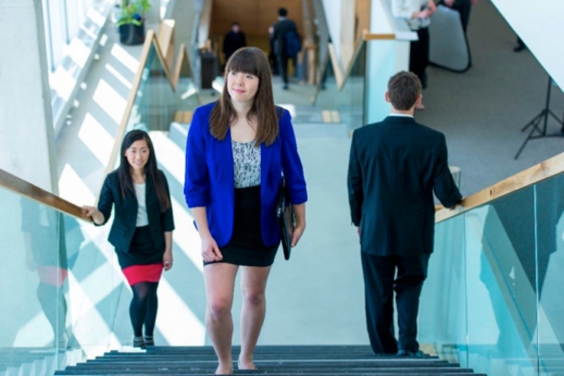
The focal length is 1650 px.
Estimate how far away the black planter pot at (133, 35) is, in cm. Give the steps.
Endpoints: (118, 33), (144, 33)
Real size ≈ 31.2 cm
Apparent size = 144 - 118 = 26 px
Distance = focal length * real size / apparent size = 1650 * 31.2 / 26 = 1980.0 cm
